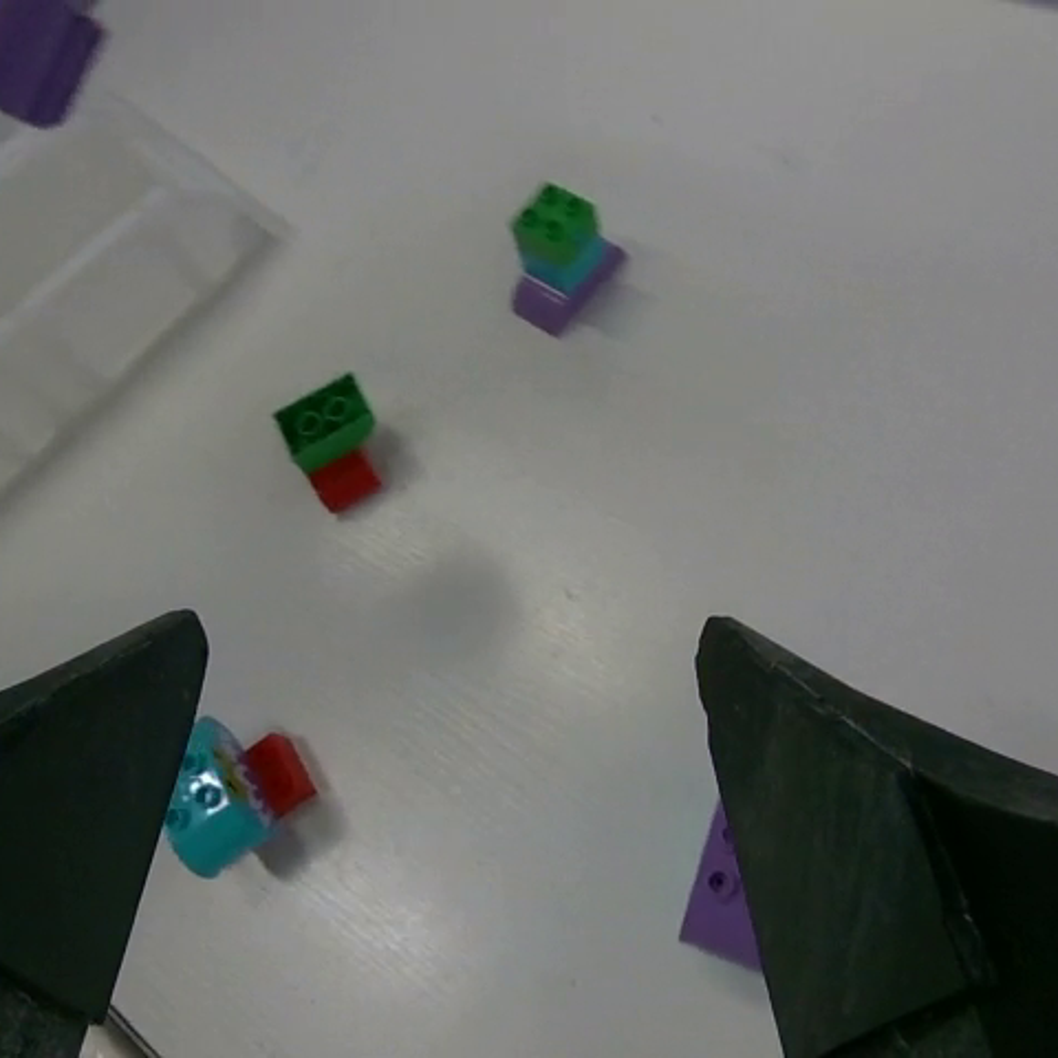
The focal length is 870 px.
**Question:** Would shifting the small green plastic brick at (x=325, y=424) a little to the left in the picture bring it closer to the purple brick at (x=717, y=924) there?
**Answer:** no

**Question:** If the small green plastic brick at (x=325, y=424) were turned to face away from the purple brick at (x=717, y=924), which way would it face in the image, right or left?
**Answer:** left

